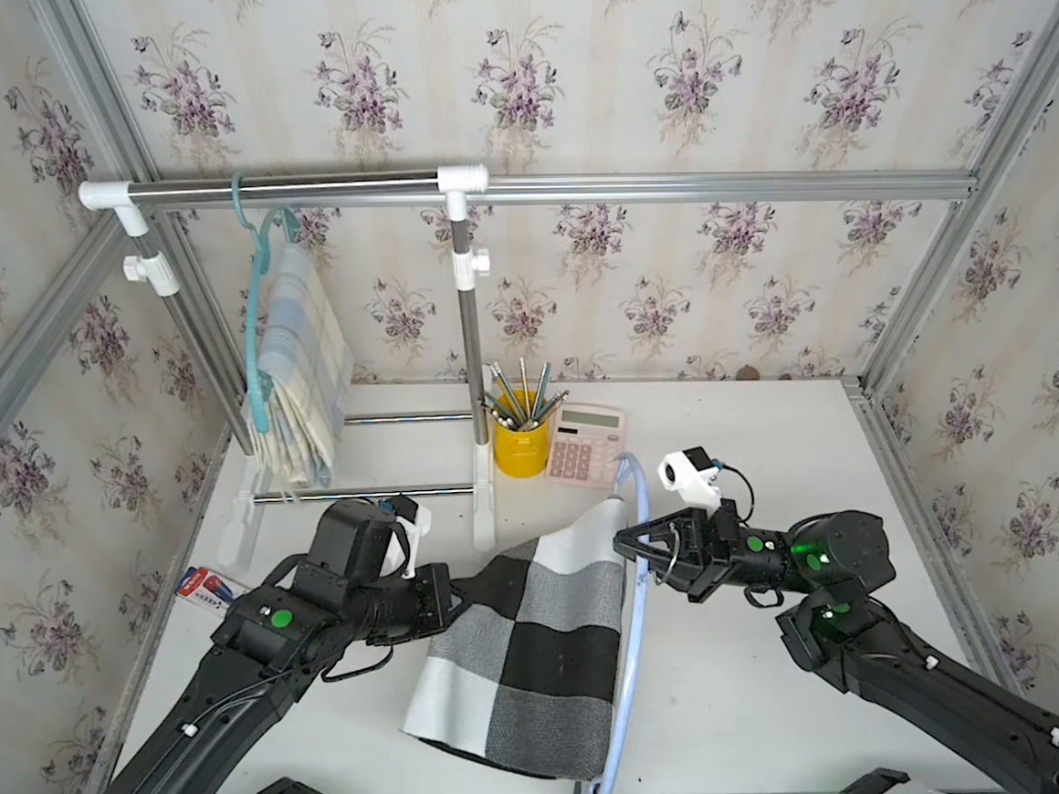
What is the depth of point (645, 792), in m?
0.80
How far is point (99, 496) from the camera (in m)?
0.89
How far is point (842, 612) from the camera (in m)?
0.62
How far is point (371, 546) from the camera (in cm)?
57.8
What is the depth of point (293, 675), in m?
0.50
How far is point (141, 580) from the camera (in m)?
0.97
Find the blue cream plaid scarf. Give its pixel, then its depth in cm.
(307, 374), 84.9 cm
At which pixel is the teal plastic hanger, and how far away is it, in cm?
(264, 383), 77.5 cm
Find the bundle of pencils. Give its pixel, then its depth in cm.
(522, 405), 106.9 cm
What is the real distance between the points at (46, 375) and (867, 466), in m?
1.17
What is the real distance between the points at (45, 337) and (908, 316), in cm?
124.9
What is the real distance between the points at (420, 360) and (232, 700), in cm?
84.0
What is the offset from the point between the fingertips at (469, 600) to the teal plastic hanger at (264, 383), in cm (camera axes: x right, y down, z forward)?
-24.1, -24.5, 2.7
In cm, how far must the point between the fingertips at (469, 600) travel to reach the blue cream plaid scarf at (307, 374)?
35.6
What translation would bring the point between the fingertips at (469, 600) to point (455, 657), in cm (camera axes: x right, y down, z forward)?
-1.0, 4.8, -5.0
